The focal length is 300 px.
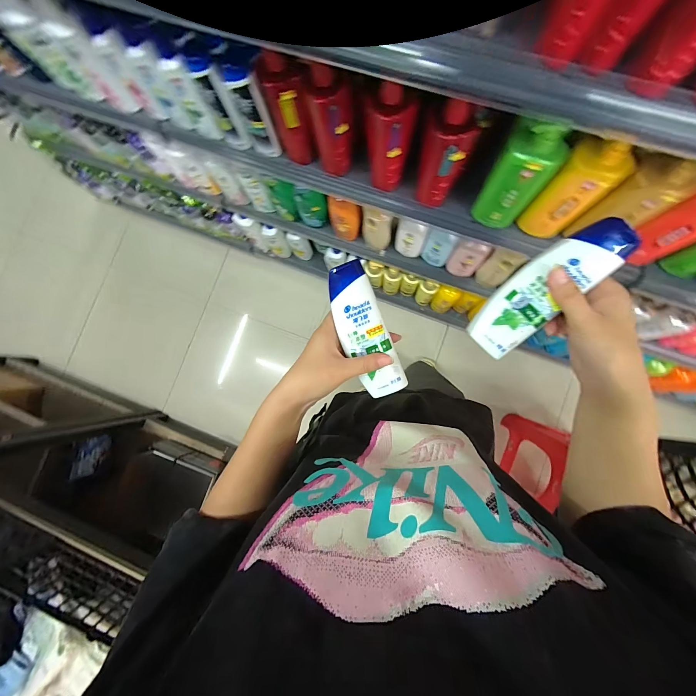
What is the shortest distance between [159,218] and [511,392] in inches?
78.11

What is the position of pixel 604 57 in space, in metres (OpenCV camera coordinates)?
(0.282, -0.319, 0.328)

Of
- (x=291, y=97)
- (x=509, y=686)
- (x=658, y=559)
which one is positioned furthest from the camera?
(x=291, y=97)

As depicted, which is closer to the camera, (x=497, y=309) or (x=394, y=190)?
(x=497, y=309)

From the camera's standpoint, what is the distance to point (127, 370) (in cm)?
172.9

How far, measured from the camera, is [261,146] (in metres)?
0.717

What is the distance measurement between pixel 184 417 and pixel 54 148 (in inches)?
48.98

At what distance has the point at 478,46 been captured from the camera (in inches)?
15.14

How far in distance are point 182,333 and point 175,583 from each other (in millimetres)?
1890

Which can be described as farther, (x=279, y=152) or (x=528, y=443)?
(x=528, y=443)

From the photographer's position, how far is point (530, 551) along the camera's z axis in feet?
0.695

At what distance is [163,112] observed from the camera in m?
0.732

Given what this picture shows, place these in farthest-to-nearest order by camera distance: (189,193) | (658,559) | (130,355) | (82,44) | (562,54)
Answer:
(130,355) > (189,193) > (82,44) > (562,54) > (658,559)

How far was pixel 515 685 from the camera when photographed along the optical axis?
15.4cm

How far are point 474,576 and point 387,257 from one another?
96.3 cm

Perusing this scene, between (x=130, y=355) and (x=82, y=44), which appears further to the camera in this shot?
(x=130, y=355)

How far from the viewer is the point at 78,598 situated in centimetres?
53.0

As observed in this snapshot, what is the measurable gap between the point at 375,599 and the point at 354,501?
7.0 centimetres

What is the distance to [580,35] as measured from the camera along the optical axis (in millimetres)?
316

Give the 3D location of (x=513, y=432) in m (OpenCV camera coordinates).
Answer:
(0.684, 0.349, 1.234)

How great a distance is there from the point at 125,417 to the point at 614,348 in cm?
171.2

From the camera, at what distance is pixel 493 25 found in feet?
1.193

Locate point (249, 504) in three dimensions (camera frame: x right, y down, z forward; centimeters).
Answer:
(-10.9, 17.4, 33.1)
